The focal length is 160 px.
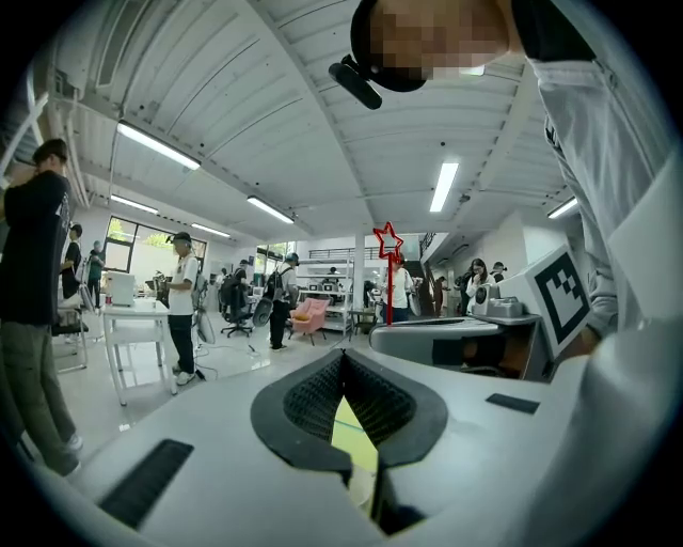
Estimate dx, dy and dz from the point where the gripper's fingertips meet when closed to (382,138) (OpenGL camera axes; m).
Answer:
(0.515, 1.786, -1.602)

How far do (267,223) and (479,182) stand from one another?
5059 mm

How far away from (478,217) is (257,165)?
16.149 ft

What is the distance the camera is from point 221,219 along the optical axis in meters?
3.866

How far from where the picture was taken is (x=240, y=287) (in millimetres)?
3055

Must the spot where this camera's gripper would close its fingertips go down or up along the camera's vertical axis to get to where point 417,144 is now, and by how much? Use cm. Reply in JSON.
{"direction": "up", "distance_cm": 175.9}

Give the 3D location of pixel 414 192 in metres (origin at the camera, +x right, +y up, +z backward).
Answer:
(1.390, 1.519, -2.773)

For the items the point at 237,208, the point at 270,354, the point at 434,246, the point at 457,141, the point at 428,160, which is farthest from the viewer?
the point at 434,246

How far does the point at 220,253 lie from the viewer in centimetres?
490.9

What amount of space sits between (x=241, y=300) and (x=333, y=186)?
2988mm

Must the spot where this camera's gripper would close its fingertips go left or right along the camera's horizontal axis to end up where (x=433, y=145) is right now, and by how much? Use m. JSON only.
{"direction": "right", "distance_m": 1.228}

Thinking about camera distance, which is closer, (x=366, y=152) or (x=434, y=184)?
(x=366, y=152)

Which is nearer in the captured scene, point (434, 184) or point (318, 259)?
point (434, 184)

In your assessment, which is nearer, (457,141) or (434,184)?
(457,141)

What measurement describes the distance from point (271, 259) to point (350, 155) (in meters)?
4.517

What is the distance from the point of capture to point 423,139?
1.619m

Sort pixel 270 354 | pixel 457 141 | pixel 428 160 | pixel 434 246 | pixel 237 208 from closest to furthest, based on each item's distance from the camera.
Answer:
pixel 457 141, pixel 428 160, pixel 270 354, pixel 237 208, pixel 434 246

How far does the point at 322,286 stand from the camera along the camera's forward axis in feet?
14.499

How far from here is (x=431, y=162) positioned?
1.999 metres

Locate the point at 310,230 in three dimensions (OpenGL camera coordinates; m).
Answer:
(-0.984, 1.271, -4.794)

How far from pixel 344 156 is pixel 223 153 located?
184.6cm

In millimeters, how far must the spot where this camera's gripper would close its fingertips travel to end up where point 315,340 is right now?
3539

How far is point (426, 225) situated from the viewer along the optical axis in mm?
3894

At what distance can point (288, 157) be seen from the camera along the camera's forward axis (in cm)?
208.7

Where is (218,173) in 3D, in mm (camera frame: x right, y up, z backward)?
(-2056, 1631, -2042)

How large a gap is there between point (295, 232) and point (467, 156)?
15.252 feet

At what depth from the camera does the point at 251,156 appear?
197.4 cm
